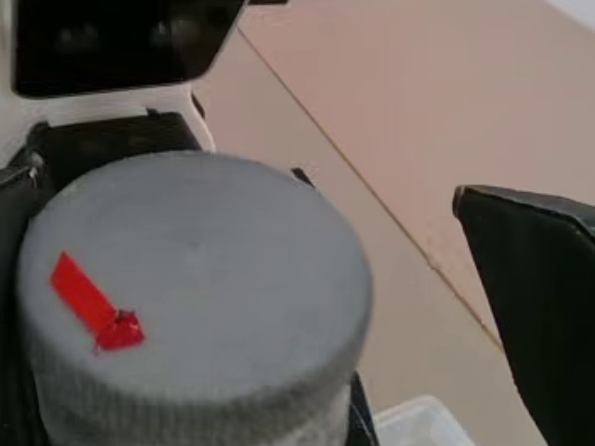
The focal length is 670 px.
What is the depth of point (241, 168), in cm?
10.9
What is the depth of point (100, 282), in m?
0.084
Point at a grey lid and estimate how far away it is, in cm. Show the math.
Position in the image: (211, 270)
Opposite edges: (19, 298), (370, 298)
Apparent size = 370 − 19 = 351 px
Actual size ≈ 4.4 cm
Depth = focal length × actual size ÷ apparent size = 670 × 4.4 ÷ 351 = 8.4 cm
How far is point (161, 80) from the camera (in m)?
0.133
